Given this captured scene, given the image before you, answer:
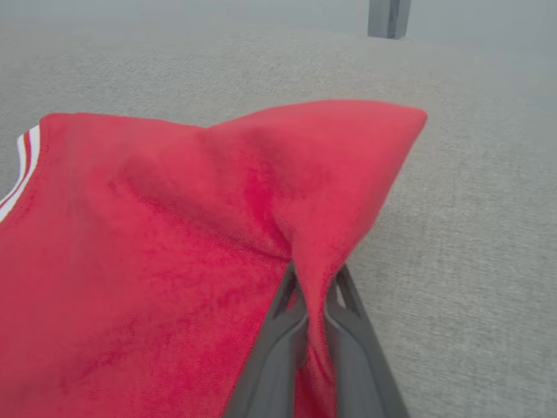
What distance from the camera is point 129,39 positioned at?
1.189 feet

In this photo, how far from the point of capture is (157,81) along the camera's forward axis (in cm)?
28.5

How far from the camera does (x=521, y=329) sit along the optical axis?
126mm

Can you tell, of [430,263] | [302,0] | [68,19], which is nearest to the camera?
[430,263]

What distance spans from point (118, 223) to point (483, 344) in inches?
6.70

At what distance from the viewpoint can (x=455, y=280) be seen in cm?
14.2

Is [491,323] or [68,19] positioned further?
[68,19]

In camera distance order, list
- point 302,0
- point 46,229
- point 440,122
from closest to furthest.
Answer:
point 46,229
point 440,122
point 302,0

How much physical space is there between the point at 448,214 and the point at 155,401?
15.7 centimetres

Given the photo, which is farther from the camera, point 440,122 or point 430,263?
point 440,122

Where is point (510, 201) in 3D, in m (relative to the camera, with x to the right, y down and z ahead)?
(0.126, -0.005, 0.168)

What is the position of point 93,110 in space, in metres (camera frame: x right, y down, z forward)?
(-0.136, -0.072, 0.263)

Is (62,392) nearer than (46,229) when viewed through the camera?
Yes

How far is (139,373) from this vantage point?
127 mm

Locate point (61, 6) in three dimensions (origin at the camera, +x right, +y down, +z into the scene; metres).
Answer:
(-0.493, -0.460, 0.821)

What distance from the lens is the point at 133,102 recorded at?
0.872ft

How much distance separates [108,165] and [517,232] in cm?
21.6

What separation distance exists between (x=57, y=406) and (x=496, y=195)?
22.4 cm

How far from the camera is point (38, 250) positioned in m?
0.171

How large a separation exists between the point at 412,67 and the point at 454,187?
0.474 feet

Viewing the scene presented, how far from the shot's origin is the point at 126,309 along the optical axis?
0.454 ft

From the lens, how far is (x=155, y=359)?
130 mm
